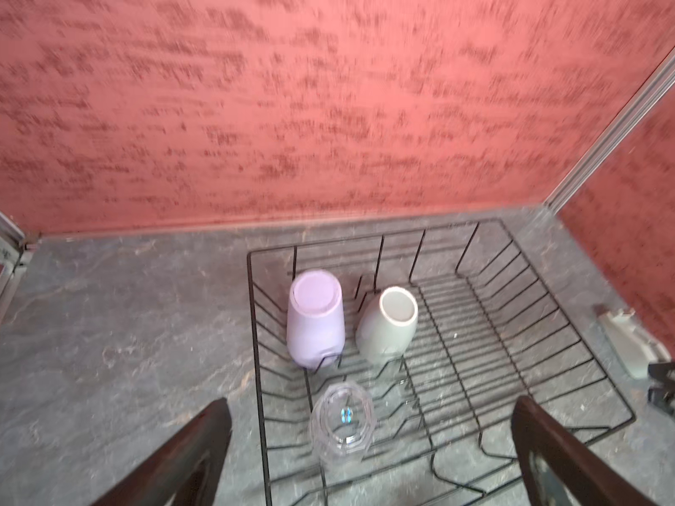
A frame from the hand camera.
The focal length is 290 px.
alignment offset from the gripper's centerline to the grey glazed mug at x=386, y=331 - 2.0cm to the right / 16.5cm down.
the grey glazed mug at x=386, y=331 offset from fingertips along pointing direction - 22.3cm.
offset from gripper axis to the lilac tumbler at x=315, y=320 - 6.2cm to the left / 12.5cm down.
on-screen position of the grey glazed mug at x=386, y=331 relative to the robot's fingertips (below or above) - Above.
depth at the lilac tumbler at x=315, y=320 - 32.4cm.
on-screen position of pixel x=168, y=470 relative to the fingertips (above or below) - Below.
